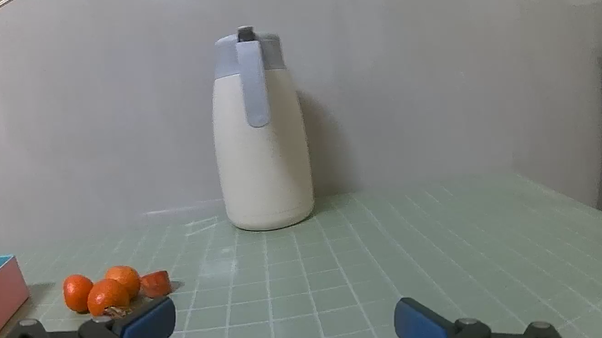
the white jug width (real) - 120 millimetres.
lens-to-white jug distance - 416 millimetres.
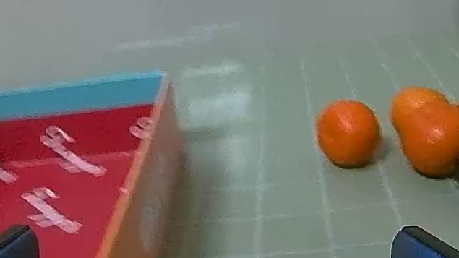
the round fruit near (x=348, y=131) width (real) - 39 millimetres.
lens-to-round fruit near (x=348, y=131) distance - 308 millimetres.
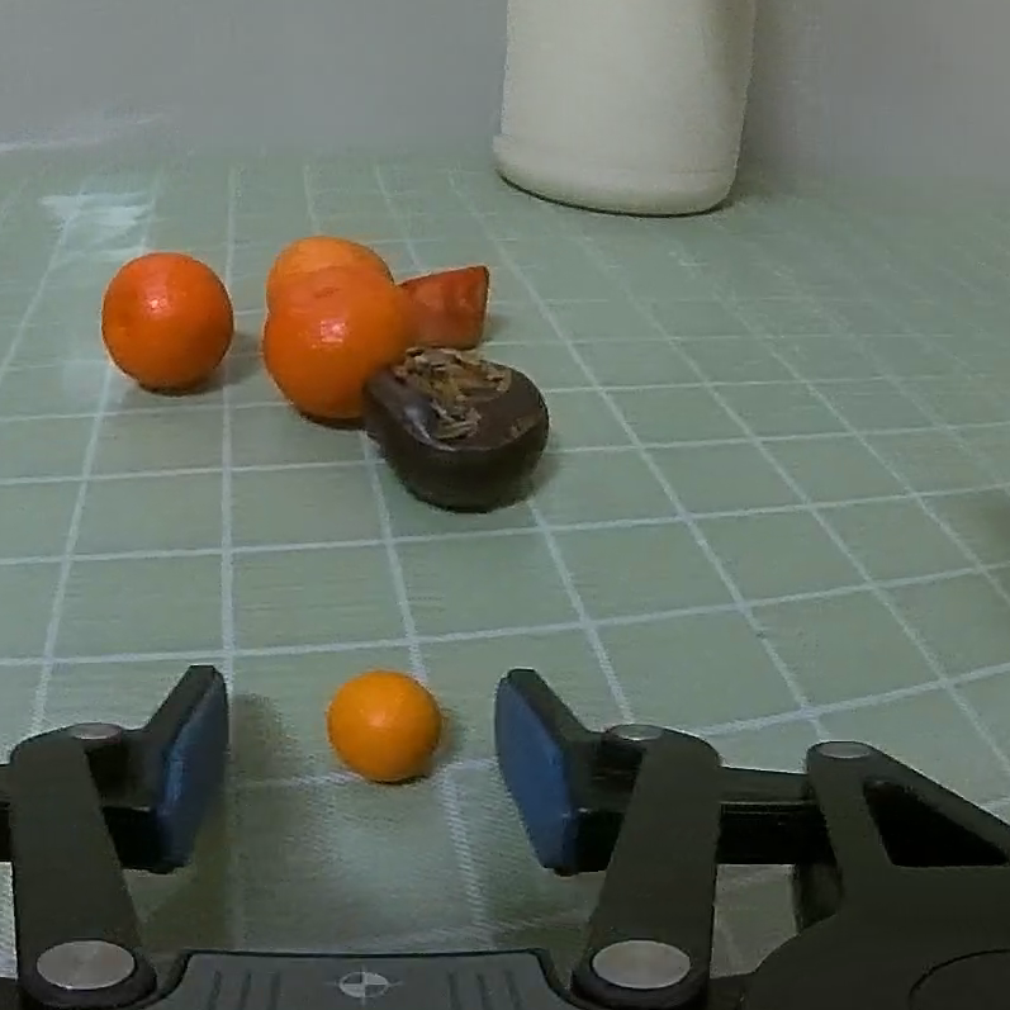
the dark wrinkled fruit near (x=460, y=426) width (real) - 44 millimetres.
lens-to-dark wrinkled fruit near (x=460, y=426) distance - 216 millimetres.
